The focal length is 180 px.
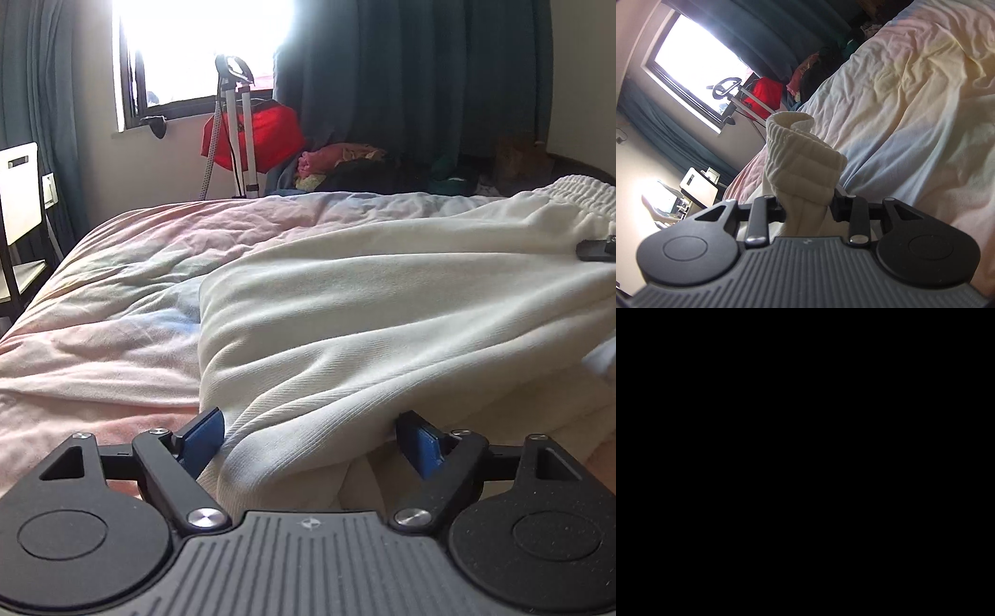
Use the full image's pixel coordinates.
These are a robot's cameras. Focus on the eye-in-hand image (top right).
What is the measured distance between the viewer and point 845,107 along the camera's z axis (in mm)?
452

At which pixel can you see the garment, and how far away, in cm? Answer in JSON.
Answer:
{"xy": [803, 163], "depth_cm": 10.6}

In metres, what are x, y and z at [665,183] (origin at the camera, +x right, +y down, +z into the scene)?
(-1.676, 0.412, 1.515)

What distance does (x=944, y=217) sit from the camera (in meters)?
0.14

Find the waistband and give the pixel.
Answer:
(791,132)

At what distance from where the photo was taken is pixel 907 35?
0.39 metres

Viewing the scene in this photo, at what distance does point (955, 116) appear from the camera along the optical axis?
0.17 m

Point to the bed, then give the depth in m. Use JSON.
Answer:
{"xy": [912, 95], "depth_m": 0.295}

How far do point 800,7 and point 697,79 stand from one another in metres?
1.33

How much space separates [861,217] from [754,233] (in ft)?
0.15

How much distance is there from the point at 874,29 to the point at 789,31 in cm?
74.7

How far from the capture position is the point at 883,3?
1.03 m

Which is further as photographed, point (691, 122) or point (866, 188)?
point (691, 122)

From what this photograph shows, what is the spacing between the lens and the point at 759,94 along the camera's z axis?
1326mm

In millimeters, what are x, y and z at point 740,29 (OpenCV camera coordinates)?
(-627, -1074, 1253)

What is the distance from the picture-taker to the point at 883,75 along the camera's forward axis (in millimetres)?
408

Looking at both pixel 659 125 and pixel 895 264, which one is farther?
pixel 659 125

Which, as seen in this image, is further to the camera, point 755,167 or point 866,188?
point 755,167

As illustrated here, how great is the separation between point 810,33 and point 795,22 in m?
0.17

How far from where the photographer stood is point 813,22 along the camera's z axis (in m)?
1.32
